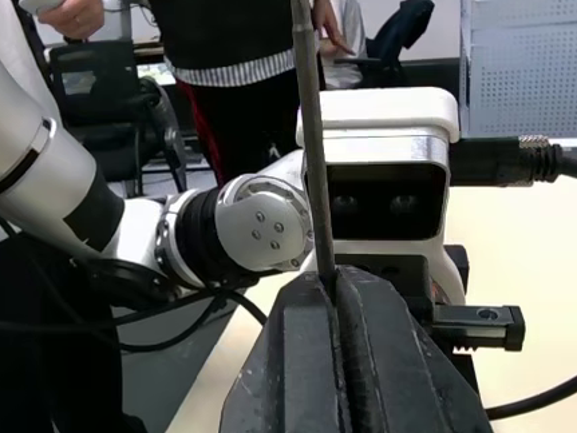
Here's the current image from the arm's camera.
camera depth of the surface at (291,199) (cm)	29.5
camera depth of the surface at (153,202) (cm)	36.8
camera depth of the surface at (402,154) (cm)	15.2
